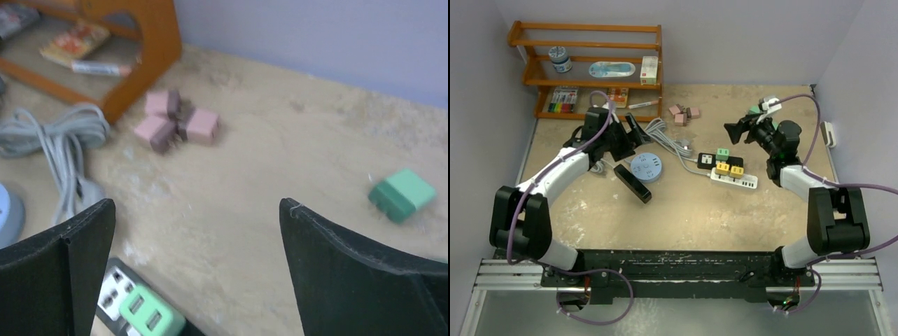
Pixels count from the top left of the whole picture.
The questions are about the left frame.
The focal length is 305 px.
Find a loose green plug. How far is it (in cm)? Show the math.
Position in the image: (401, 194)
Edges: (379, 209), (421, 180)
Apparent size = sqrt((421 - 379)^2 + (209 - 180)^2) = 51 px
Actual size ≈ 4.9 cm
Distance = focal length * actual size / apparent size = 305 * 4.9 / 51 = 29.3 cm
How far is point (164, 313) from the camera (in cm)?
21.7
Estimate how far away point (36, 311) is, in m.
0.079
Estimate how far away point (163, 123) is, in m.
0.393
